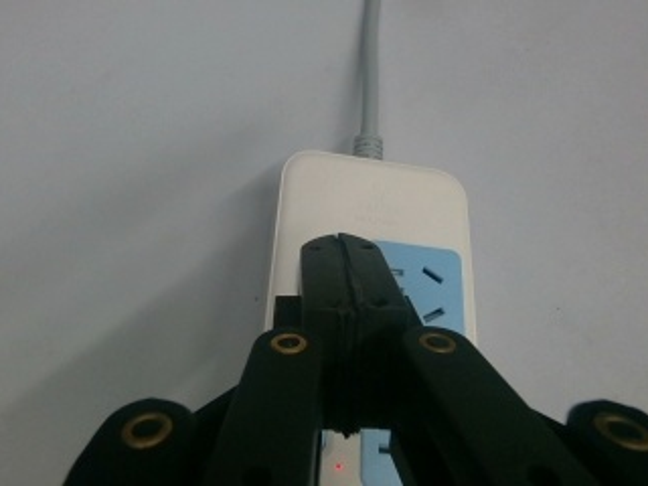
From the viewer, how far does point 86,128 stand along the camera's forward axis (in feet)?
0.584

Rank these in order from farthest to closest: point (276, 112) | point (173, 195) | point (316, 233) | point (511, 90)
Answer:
point (511, 90) → point (276, 112) → point (173, 195) → point (316, 233)

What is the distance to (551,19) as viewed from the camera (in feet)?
0.848

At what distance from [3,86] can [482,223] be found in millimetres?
217

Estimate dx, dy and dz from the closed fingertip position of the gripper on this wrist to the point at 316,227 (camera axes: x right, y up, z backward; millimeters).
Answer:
(-5, 13, -39)

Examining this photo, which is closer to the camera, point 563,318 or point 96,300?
point 96,300

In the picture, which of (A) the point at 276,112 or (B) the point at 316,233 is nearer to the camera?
(B) the point at 316,233

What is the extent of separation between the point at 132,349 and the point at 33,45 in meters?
0.144

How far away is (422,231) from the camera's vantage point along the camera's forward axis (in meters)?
0.162

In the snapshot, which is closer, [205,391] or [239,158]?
[205,391]

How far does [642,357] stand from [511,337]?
0.060 meters

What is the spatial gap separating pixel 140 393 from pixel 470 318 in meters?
0.117

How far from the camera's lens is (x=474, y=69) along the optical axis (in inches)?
9.20

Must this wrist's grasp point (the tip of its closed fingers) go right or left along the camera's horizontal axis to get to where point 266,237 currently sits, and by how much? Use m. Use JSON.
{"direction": "left", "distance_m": 0.026}

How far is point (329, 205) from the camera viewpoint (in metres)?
0.157

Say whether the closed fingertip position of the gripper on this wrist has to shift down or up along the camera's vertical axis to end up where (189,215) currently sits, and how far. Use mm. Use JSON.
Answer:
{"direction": "up", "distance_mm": 19}

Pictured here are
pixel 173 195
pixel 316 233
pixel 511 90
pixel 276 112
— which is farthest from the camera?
pixel 511 90

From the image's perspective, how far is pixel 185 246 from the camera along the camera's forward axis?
6.67 inches

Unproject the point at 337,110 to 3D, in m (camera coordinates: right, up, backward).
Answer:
(0.006, 0.062, -0.206)

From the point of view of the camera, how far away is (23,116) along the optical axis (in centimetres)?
17.4

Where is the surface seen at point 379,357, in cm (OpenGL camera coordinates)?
(0.9, -2.0, -7.6)

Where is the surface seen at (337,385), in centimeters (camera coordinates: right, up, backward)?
(0.2, -2.4, -7.5)

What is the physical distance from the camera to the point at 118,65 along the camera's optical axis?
191 mm

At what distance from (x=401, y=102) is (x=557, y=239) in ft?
0.317

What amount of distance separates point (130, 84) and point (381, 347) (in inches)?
6.80

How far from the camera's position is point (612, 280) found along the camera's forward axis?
205 mm

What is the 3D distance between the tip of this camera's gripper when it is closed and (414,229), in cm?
5.8
